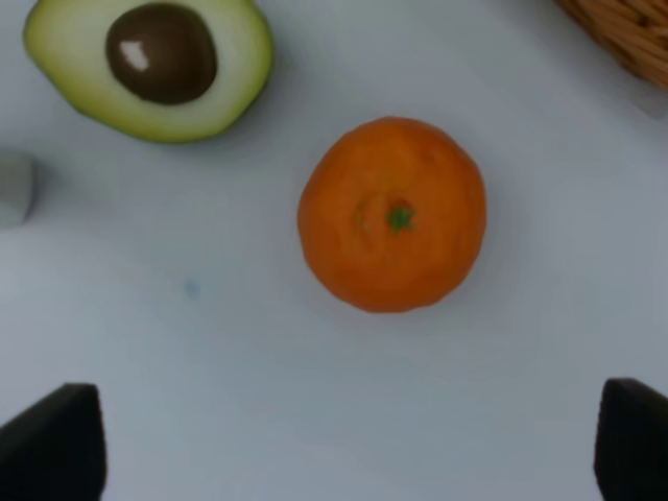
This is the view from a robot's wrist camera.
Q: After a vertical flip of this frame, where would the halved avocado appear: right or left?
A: left
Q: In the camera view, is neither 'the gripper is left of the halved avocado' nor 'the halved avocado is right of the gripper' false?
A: no
